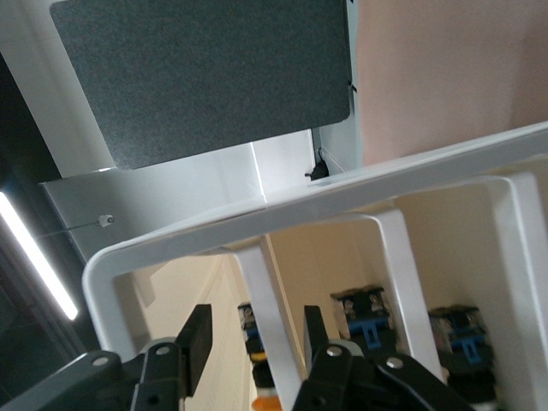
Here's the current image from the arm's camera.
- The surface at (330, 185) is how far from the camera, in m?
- 0.146 meters
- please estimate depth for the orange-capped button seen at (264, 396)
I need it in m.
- 0.228 meters
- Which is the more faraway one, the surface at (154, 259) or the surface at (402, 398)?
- the surface at (154, 259)
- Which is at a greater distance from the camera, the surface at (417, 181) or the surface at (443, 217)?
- the surface at (443, 217)
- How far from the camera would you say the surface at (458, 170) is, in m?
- 0.147 meters
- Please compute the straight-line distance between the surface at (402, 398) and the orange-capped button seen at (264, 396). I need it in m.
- 0.157 meters
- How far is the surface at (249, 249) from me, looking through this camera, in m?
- 0.147 meters
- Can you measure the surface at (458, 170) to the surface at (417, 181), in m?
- 0.020 meters
